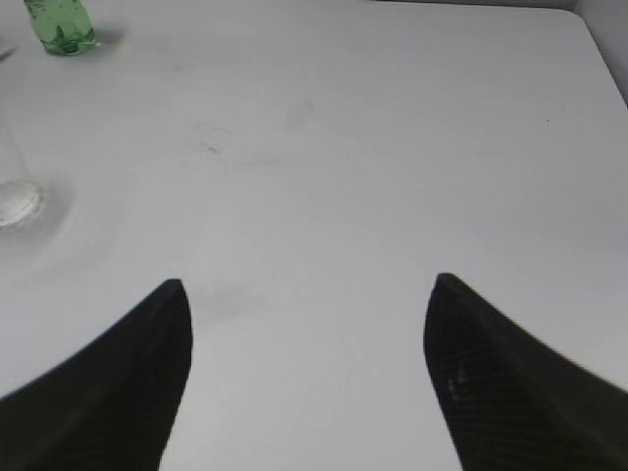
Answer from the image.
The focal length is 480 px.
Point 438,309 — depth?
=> 11.3 centimetres, roughly.
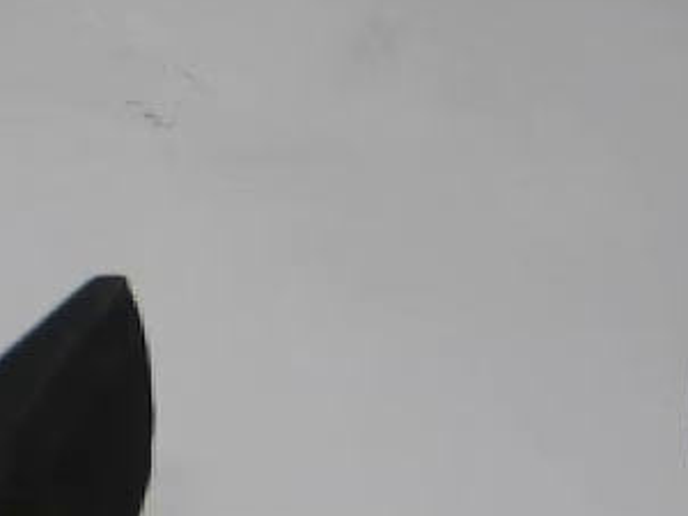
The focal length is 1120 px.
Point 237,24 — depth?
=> 50.2 centimetres, roughly.
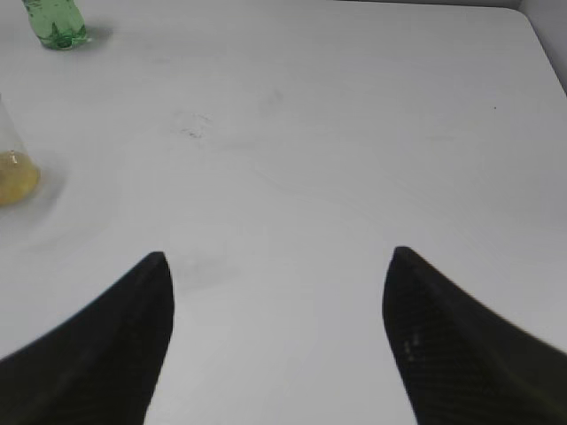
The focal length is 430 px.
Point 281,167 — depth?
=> 43.1 centimetres, roughly.
